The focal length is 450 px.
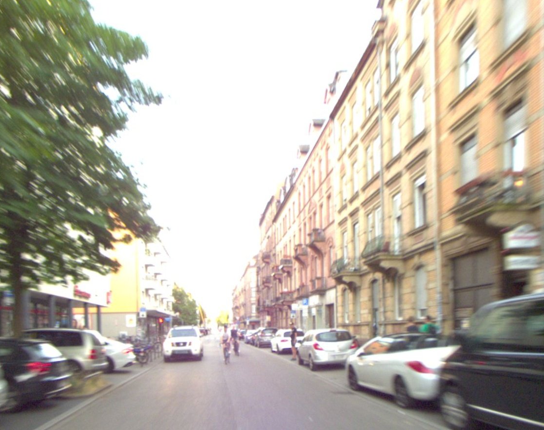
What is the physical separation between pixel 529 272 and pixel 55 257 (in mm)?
13014

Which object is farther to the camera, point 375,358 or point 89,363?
point 89,363

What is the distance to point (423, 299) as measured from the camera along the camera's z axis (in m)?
18.4

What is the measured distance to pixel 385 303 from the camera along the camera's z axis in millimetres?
21653

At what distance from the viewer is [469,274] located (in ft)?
50.8

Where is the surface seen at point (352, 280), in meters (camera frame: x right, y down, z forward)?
(4.43, 3.69, 25.22)

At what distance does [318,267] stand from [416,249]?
17010mm

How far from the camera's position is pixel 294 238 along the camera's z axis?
46.4 metres

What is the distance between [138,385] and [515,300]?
11.3 metres

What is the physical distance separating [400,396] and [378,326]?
1451 cm

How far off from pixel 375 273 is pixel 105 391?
14.1m

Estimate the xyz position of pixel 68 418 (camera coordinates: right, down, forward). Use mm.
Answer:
(-3915, 3810, 7573)

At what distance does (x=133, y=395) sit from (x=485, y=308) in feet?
36.2

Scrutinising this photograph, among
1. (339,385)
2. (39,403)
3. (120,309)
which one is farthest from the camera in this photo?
(120,309)

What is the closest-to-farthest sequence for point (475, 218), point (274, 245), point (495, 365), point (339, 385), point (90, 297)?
point (495, 365), point (339, 385), point (475, 218), point (90, 297), point (274, 245)

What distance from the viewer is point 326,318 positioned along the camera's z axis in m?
32.4

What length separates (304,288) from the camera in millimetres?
38427

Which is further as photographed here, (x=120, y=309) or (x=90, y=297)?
(x=120, y=309)

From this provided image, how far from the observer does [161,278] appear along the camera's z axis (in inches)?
2506

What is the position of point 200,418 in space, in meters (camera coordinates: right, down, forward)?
(-1.33, 3.74, 7.64)

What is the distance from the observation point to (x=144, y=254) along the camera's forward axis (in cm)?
4885

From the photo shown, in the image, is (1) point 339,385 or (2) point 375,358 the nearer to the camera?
(2) point 375,358

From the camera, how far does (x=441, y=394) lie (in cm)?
667
